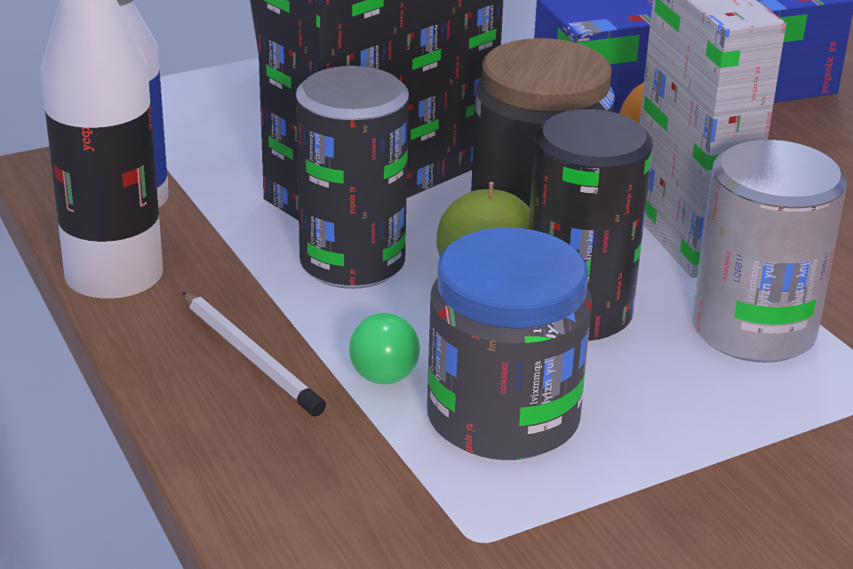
Q: Does the ball at column 384, row 348 fall at a range of less than 20 in from the camera? Format: JSON
A: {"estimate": false}
Q: Does the can at column 595, row 203 fall at a range of less than 20 in from the camera? Format: JSON
A: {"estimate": false}
Q: Does pixel column 420, row 142 fall at a range of less than 70 in from the camera? Format: JSON
A: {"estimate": true}
